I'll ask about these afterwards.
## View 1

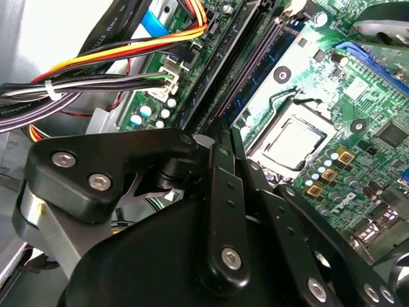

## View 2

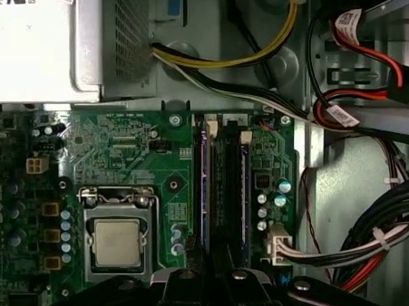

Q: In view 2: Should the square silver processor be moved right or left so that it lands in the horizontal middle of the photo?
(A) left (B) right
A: B
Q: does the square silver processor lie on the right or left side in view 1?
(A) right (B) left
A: A
